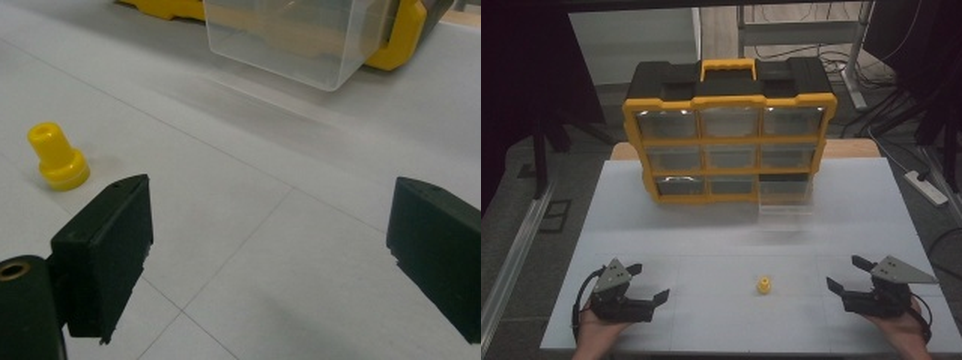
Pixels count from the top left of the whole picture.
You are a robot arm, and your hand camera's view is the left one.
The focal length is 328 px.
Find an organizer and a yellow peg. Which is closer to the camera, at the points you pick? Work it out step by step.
Organizer: at (405, 31), depth: about 23.8 cm
Yellow peg: at (59, 157), depth: about 18.8 cm
Comparison: 18.8 < 23.8
Closer to the camera: yellow peg
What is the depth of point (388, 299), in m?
0.15
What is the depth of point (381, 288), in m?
0.15
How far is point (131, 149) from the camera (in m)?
0.23
